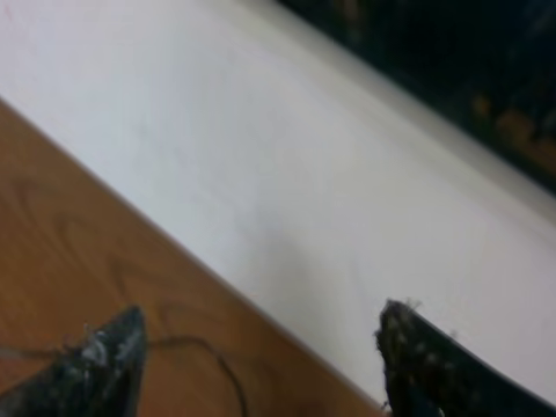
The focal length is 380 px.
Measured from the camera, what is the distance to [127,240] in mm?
552

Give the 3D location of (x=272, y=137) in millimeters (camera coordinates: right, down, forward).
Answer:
(-7, -84, 445)

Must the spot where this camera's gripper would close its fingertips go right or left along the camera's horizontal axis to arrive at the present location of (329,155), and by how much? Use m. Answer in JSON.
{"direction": "right", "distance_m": 0.063}

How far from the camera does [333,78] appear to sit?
0.385 meters

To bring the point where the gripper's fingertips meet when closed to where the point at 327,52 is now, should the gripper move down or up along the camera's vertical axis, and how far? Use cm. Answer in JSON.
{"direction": "up", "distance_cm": 19.1}

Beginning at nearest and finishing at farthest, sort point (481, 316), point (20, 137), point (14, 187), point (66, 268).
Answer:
1. point (481, 316)
2. point (66, 268)
3. point (14, 187)
4. point (20, 137)

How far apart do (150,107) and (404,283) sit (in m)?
0.401

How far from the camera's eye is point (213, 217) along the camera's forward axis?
1.798 ft

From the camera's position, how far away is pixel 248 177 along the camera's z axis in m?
0.487

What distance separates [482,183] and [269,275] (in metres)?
0.304

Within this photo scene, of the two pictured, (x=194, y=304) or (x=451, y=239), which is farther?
(x=194, y=304)

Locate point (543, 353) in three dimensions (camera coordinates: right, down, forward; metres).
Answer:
(0.299, 0.164, 0.440)

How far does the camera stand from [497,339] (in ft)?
1.491

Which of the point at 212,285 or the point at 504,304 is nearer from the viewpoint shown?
the point at 504,304

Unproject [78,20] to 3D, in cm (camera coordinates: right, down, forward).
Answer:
(-26.7, -25.2, 48.2)

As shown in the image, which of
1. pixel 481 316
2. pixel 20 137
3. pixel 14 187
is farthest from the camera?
pixel 20 137

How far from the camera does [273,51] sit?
396mm

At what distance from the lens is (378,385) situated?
571 millimetres

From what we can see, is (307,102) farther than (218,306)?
No

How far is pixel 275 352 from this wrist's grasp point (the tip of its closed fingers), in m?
0.479

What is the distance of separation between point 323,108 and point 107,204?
37.5cm

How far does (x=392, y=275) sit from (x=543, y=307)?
0.155m

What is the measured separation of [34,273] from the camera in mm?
458

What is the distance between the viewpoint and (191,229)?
58.1cm

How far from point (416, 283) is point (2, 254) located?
51.7 cm

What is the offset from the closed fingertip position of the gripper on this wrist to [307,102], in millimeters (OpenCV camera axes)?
(37, -149, 313)

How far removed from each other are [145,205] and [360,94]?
1.271 feet
